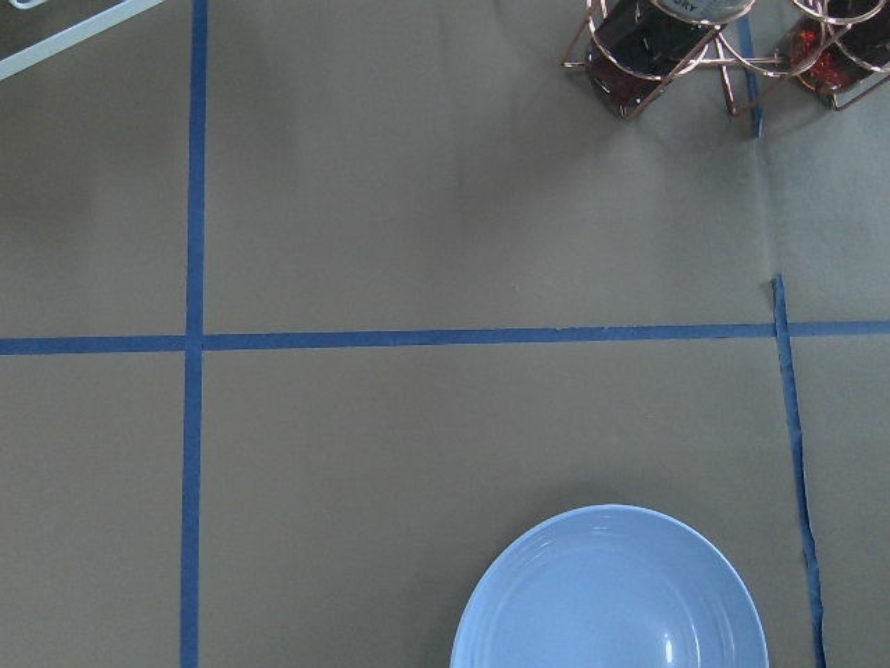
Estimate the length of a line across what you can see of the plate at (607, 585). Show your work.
Real size ≈ 15.9 cm
Opposite edges: (477, 586), (744, 586)
Size in pixels = 744 - 477 = 267 px
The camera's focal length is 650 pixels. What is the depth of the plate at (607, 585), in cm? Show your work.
Depth = focal length * real size / size in pixels = 650 * 15.9 / 267 = 38.7 cm
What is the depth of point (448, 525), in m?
0.39
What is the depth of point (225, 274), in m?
0.39
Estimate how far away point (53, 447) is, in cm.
36.3
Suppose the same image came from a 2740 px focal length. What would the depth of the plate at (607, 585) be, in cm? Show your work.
Depth = focal length * real size / size in pixels = 2740 * 15.9 / 267 = 163.2 cm
